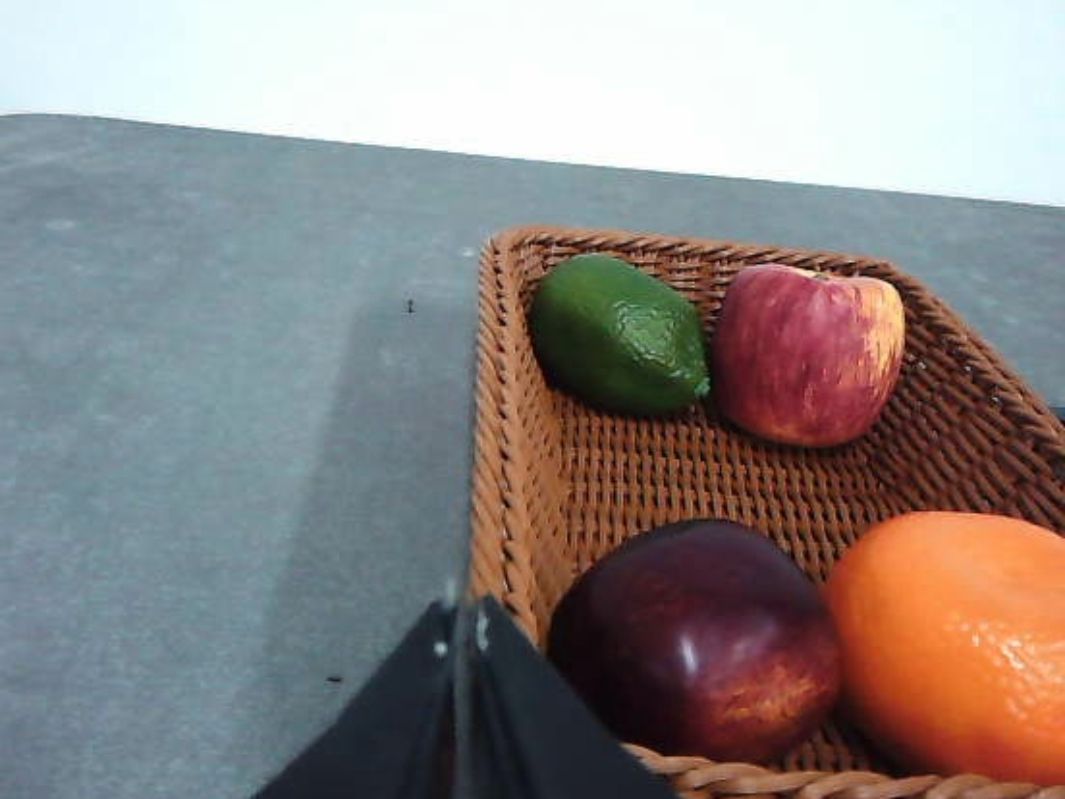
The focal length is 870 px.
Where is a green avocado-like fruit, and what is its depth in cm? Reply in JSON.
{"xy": [618, 334], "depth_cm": 34.6}
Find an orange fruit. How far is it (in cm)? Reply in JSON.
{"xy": [950, 641], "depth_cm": 20.5}
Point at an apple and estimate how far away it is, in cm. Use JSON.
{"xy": [805, 354], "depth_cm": 32.4}
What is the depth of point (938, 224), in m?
0.662
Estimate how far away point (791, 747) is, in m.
0.203
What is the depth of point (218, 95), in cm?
68.7
